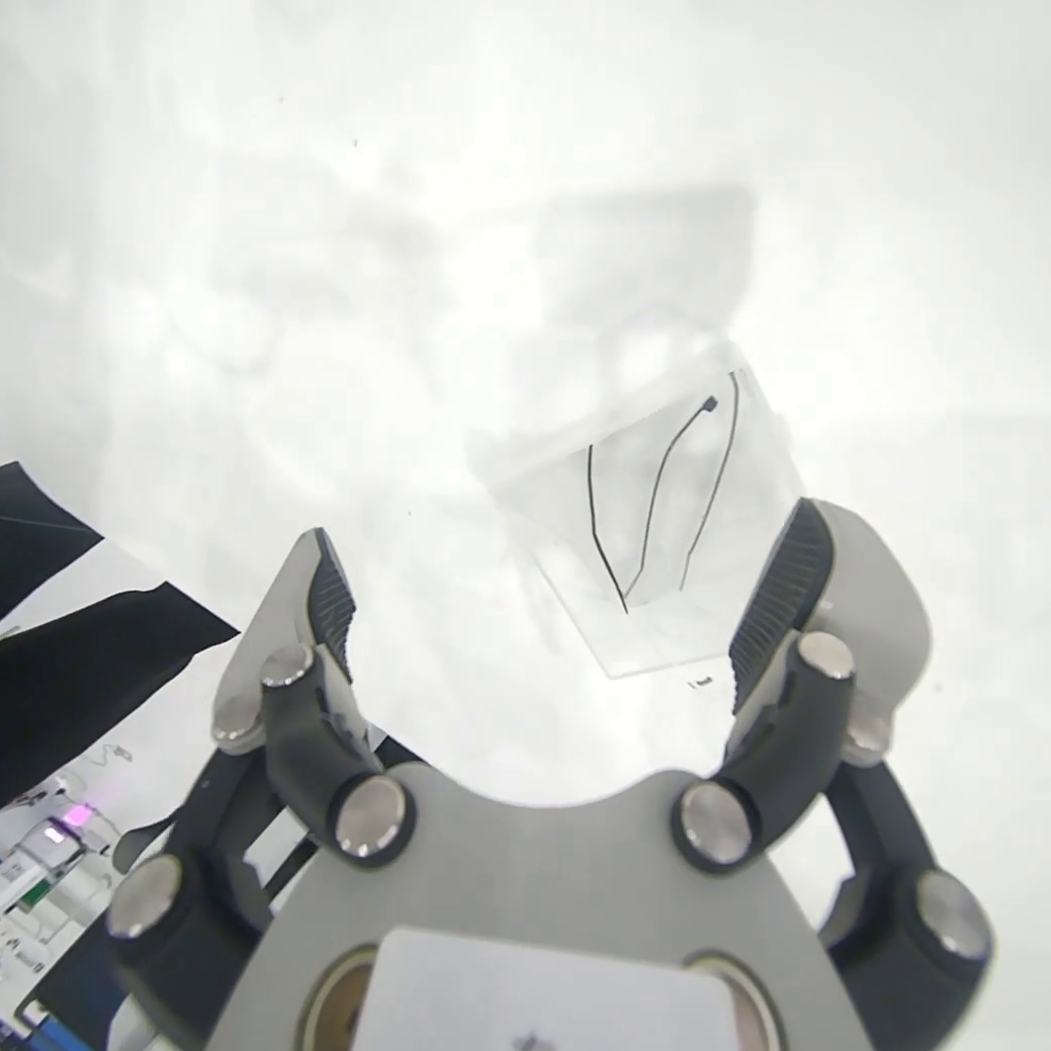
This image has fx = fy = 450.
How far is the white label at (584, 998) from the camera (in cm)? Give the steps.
True span ≈ 3.8 cm
Endpoints: (366, 998), (730, 998)
Span in the image = 730 - 366 = 364 px
Depth = focal length * true span / span in the image = 450 * 3.8 / 364 = 4.7 cm
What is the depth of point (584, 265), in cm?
15.6
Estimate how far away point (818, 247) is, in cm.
13.5
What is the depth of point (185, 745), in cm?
203.5
